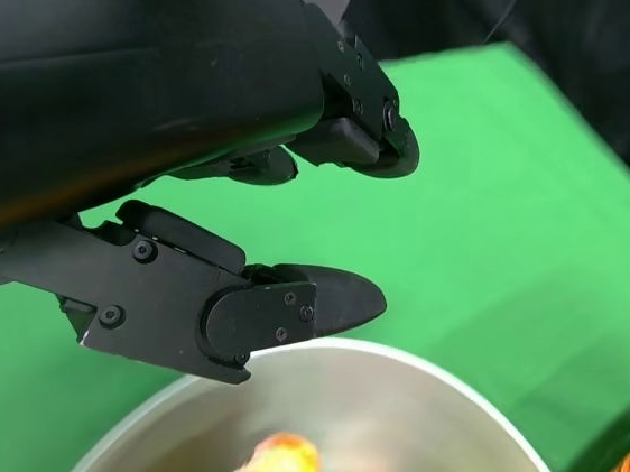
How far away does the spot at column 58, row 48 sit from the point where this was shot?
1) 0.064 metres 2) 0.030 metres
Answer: 1
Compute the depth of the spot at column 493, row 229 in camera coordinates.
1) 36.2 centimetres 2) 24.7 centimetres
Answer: 1
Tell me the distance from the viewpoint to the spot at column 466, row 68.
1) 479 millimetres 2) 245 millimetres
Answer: 1
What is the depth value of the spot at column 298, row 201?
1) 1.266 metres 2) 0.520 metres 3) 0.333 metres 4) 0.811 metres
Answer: 3
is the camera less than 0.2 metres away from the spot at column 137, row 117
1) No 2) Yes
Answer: 2
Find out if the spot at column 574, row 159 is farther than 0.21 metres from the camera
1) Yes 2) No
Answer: 1
